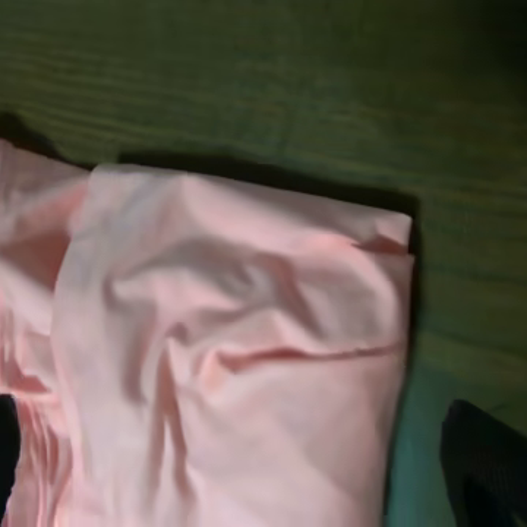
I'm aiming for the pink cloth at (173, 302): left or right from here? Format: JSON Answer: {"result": "left"}
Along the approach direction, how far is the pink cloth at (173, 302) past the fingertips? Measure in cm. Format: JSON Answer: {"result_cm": 11.8}
